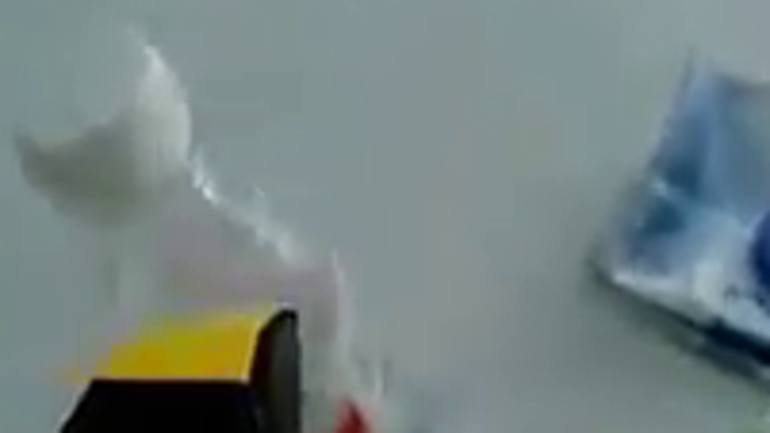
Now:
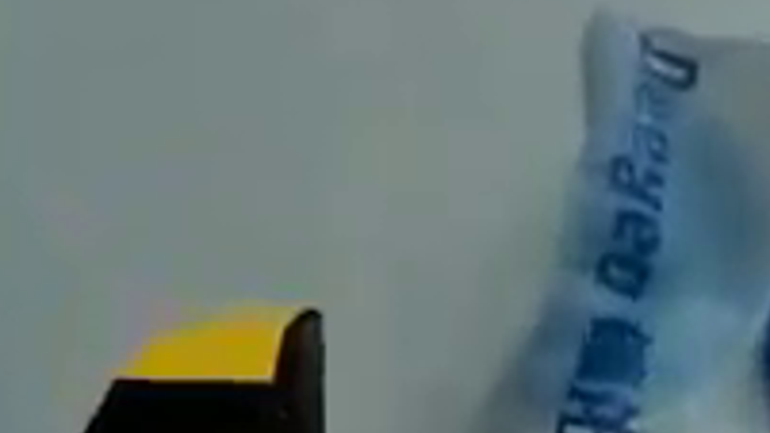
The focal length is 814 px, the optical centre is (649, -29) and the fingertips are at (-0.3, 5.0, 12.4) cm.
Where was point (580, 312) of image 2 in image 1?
[651, 194]
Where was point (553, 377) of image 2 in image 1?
[633, 226]
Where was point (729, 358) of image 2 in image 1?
[732, 242]
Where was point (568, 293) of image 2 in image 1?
[648, 183]
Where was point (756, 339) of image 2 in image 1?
[748, 235]
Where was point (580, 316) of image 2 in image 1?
[651, 196]
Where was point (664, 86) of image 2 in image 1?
[719, 98]
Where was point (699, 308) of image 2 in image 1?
[718, 214]
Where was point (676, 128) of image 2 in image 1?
[720, 118]
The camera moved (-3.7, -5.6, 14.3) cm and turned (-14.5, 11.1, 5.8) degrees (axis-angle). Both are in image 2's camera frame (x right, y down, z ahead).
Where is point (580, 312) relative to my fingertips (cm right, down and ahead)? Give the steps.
In image 1: (651, 194)
Lens distortion: significant, but it mostly cancels in the depth
With the camera's turn undone = (651, 194) rotated by (14.5, -11.1, -5.8) degrees = (506, -9)
Shift in y = -9 - 312 = -321 px
Pixels from centre = -9 - (-29) = 20 px
Depth = (focal length * move down - pixels from centre * move ahead) / shift = (814 * (-5.6) - 20 * 14.3) / (-321) = (-4558.4 - 286) / (-321) = -4844.4 / (-321) = 15.1 cm
Right of the camera: about -1.4 cm
Down from the camera: about 6.7 cm
From the fingertips = (right, down, depth) - fingertips = (-1.4, 6.7, 15.1) - (-0.3, 5.0, 12.4) = (-1.1, 1.7, 2.7) cm
If I closed now, would that point be between the fingertips? no
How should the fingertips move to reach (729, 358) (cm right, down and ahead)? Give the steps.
In image 1: (732, 242)
Lens distortion: significant, but it mostly cancels in the depth
With the camera's turn undone = (732, 242) rotated by (14.5, -11.1, -5.8) degrees = (589, 25)
Shift in y = 25 - 358 = -333 px
Pixels from centre = 25 - (-29) = 54 px
Depth = (focal length * move down - pixels from centre * move ahead) / shift = (814 * (-5.6) - 54 * 14.3) / (-333) = (-4558.4 - 772.2) / (-333) = -5330.6 / (-333) = 16.0 cm
Right of the camera: about 1.7 cm
Down from the camera: about 8.3 cm
From the fingertips = (right, down, depth) - fingertips = (1.7, 8.3, 16.0) - (-0.3, 5.0, 12.4) = (2.0, 3.3, 3.6) cm
If I closed now, would that point be between the fingertips? no
